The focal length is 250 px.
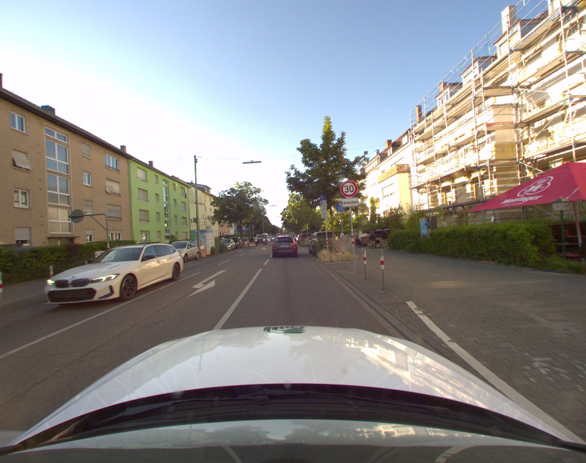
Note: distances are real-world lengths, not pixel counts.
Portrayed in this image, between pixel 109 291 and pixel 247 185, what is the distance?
35.1 m

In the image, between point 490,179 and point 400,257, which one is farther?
point 490,179

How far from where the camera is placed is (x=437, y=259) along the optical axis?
1063 cm

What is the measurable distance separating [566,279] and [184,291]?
9.21 m

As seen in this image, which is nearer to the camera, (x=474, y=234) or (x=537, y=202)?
(x=537, y=202)

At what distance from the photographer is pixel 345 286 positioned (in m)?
6.91

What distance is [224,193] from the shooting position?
1681 inches

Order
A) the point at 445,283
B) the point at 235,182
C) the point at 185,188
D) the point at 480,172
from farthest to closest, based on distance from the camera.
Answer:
the point at 185,188 → the point at 235,182 → the point at 480,172 → the point at 445,283

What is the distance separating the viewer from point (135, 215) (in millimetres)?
30313

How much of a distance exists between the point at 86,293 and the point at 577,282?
11.2 m

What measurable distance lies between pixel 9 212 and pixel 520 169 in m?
33.1

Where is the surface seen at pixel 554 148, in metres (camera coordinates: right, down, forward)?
(12.39, -3.91, 12.65)

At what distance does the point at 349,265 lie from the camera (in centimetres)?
1105

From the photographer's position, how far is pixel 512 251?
7781mm

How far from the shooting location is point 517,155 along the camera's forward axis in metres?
15.7

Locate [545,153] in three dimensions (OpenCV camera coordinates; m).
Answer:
(12.79, -3.91, 13.46)

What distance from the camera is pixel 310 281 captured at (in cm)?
774

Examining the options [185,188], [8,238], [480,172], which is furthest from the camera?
[185,188]

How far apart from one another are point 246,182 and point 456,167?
30.1 metres

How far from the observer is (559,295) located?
488 centimetres

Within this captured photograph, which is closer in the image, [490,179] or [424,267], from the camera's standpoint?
[424,267]

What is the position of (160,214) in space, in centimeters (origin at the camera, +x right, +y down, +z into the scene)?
(-1996, -253, 3670)

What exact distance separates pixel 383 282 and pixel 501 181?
14.4m
